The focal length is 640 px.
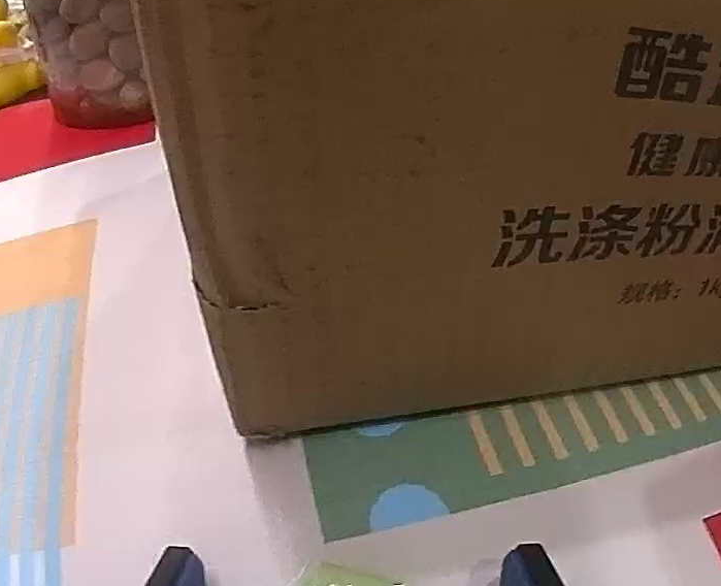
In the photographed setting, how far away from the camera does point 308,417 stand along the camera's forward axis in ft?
0.44

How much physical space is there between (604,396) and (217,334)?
0.10 meters

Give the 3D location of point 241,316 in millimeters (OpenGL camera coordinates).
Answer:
(-21, -4, -110)

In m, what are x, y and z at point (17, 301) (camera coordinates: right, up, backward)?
(-0.113, 0.001, -0.188)

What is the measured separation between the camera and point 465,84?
0.284 ft

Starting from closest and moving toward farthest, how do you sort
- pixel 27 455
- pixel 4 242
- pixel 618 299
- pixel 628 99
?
pixel 628 99 < pixel 618 299 < pixel 27 455 < pixel 4 242

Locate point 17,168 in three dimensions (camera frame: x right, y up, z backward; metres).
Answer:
(-0.152, 0.061, -0.253)

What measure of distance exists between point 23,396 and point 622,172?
0.16 meters

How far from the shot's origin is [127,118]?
26.3 centimetres

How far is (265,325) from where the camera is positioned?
11.3 cm

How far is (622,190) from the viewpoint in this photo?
0.10 meters

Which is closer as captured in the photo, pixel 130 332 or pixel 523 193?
pixel 523 193

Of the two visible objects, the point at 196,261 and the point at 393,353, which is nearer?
the point at 196,261

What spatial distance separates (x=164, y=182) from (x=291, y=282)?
0.482ft

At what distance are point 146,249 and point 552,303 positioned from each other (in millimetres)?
136

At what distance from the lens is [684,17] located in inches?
3.22

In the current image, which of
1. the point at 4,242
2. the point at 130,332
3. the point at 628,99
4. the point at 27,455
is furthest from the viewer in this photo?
the point at 4,242

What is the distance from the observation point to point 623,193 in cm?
10.5

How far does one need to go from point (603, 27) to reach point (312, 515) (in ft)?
0.36

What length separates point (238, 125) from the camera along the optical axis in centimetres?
8.6

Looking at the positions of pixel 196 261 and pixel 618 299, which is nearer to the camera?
pixel 196 261

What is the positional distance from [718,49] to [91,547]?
158mm

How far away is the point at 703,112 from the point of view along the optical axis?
0.09m
